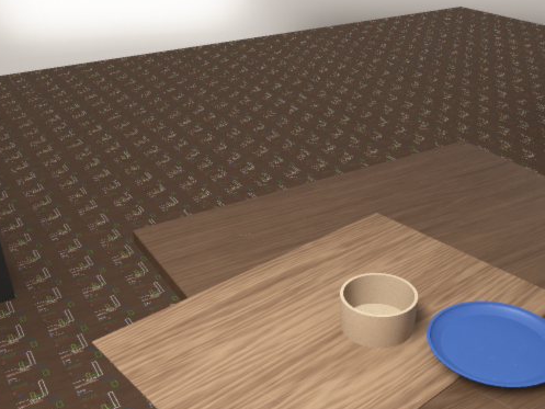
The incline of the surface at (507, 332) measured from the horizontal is 0 degrees.
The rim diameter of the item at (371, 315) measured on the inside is 9 cm.
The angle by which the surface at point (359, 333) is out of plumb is 3 degrees.
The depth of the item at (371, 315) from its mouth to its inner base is 5 cm.
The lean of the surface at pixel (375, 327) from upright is 1 degree.
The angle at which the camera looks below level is 27 degrees.
